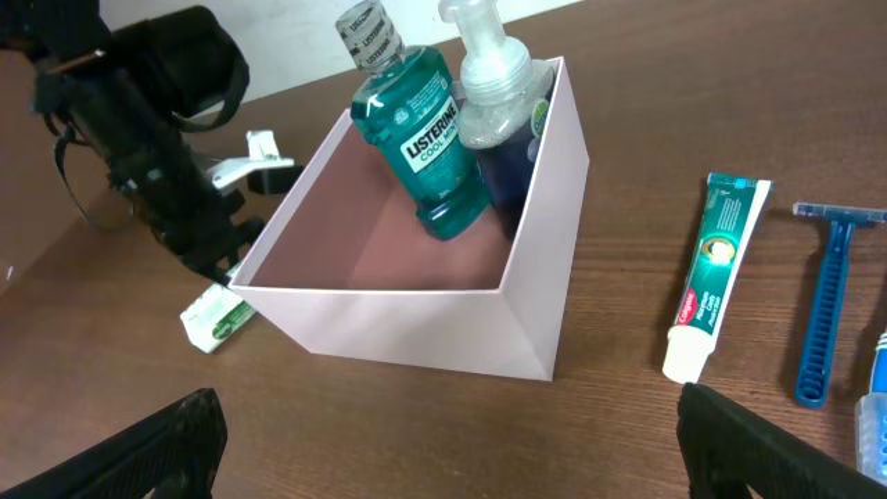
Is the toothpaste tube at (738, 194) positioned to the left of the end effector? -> No.
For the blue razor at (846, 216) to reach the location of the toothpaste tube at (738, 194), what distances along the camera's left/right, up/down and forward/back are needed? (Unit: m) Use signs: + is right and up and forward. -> [-0.030, 0.016, 0.040]
